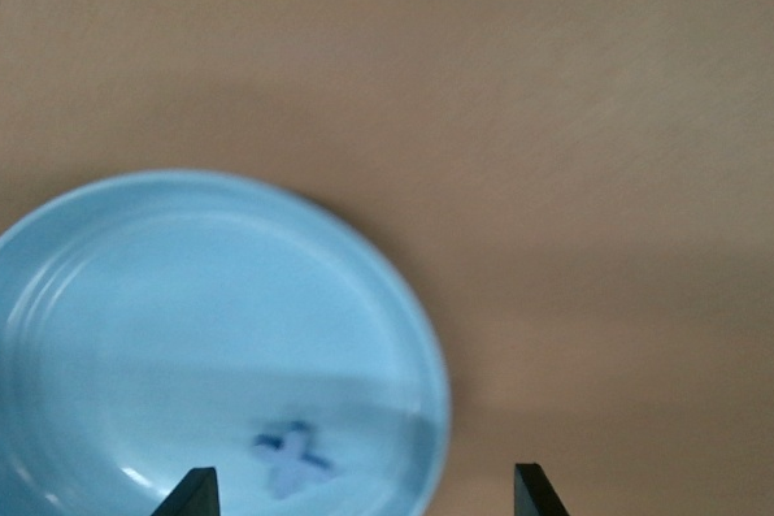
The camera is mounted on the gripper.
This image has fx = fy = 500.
For alignment with the blue plate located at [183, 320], what lateral step should the arm take? Roughly is fine. Answer in a sentence.
To line the gripper up with the blue plate, it needs to move 8 cm left.
From the wrist camera's point of view, how high or low is the blue plate relative to the gripper's aim? Roughly is fine. Answer in a sentence.
The up/down offset of the blue plate from the tool axis, in the gripper's frame, is 4 cm up.
